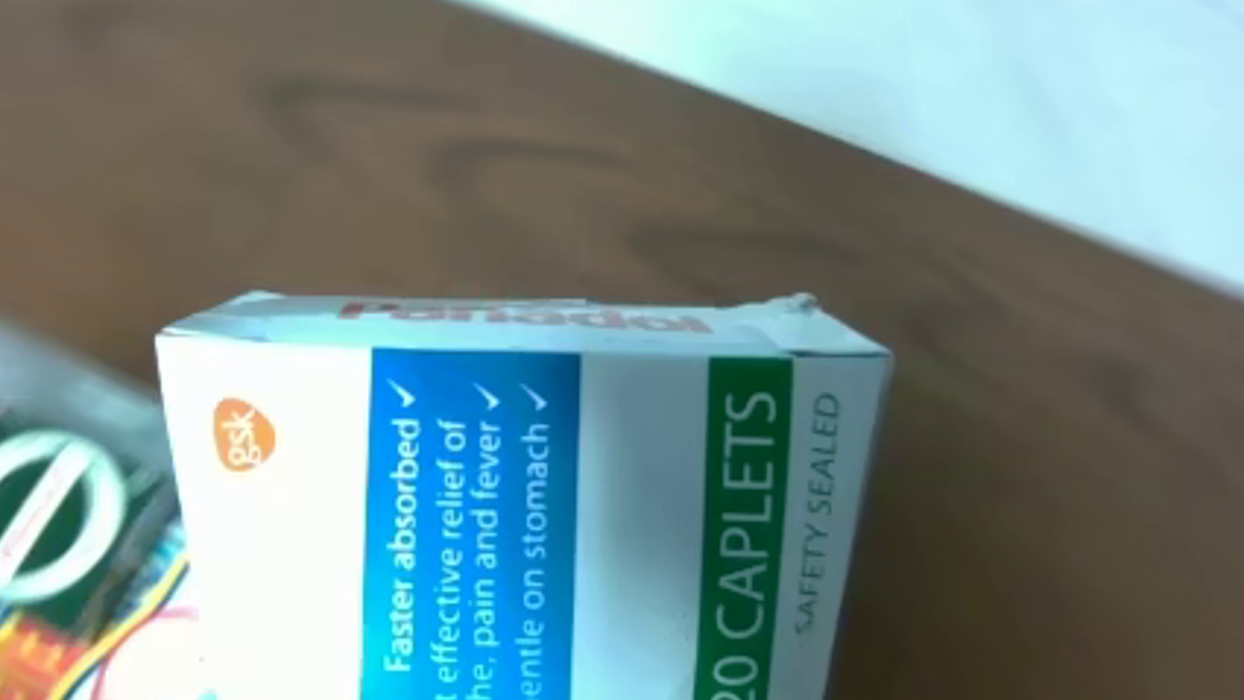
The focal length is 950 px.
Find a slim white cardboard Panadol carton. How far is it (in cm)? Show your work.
Position in the image: (522, 490)
Opposite edges: (226, 647), (829, 647)
Size in pixels = 829 - 226 = 603 px
Real size: about 4.3 cm
Distance from the camera = focal length * real size / size in pixels = 950 * 4.3 / 603 = 6.8 cm
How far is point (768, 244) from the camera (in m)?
0.46
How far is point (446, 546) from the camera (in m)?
0.07
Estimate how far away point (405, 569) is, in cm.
6.6
